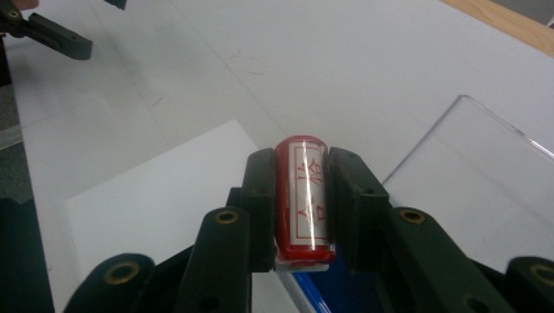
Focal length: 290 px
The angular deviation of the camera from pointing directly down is 34°.
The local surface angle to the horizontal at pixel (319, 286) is 3°.
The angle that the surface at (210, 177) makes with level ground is 0°.
